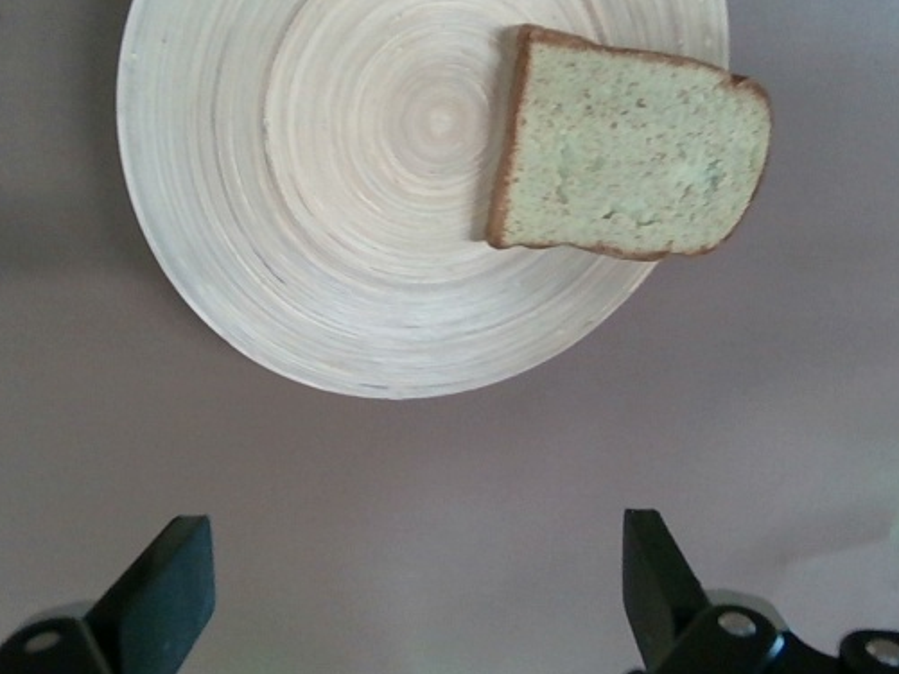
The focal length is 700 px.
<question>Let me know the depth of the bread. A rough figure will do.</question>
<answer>36 cm</answer>
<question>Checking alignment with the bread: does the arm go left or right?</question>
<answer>Right</answer>
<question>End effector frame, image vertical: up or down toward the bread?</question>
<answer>Up</answer>
